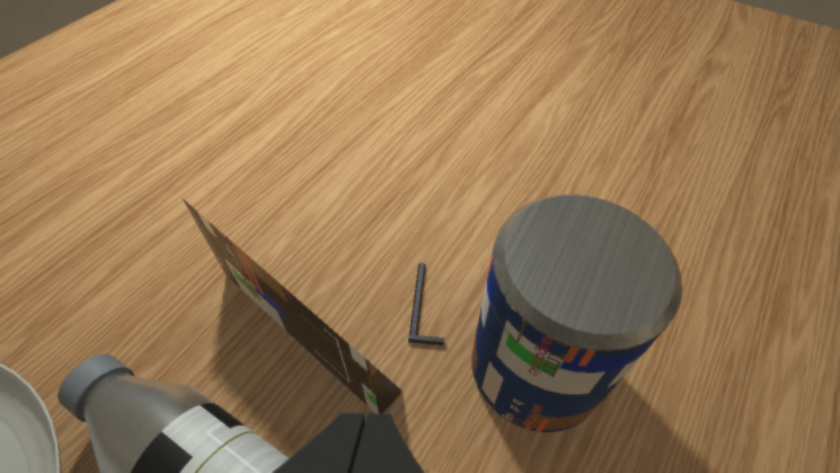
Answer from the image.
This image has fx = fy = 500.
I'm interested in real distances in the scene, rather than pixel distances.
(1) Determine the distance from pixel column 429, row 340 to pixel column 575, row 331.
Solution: 0.125 meters
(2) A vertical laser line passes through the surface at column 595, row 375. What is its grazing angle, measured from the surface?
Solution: 0°
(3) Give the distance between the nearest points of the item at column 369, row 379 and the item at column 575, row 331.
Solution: 0.040 meters
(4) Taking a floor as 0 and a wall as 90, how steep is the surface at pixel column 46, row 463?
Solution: 30°
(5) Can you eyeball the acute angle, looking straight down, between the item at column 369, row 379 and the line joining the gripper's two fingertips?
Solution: 40°
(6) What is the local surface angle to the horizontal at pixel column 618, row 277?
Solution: 0°
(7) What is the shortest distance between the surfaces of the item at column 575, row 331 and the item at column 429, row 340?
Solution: 0.017 meters
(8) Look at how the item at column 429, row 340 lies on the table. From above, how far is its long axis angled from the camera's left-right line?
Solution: 84°
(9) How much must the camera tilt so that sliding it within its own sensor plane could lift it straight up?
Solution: 53°
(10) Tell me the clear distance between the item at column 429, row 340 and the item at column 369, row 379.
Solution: 0.023 meters
